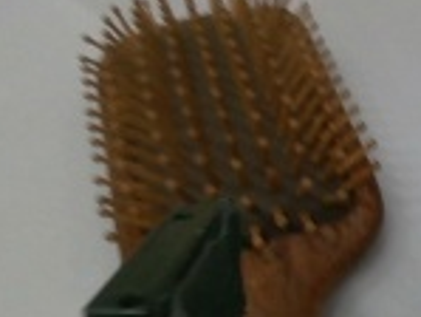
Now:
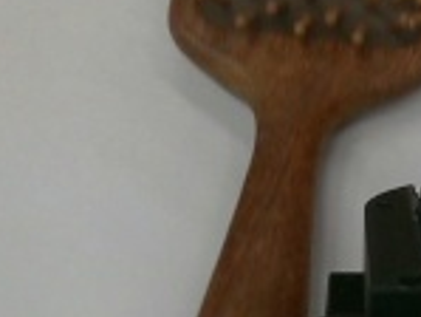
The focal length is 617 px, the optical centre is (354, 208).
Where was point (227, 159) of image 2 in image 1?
out of view
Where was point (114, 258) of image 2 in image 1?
out of view
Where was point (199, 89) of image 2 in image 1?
hidden
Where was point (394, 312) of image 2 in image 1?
on the gripper
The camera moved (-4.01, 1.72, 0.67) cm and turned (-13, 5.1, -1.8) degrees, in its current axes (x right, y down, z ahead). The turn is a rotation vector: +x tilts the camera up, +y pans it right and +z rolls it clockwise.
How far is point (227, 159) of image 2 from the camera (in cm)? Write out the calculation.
Same point in image 1: out of view, so can't triangulate
Depth by eye ≈ 17.1 cm
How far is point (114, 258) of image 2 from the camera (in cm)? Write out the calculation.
Same point in image 1: out of view, so can't triangulate
Depth by eye ≈ 15.8 cm
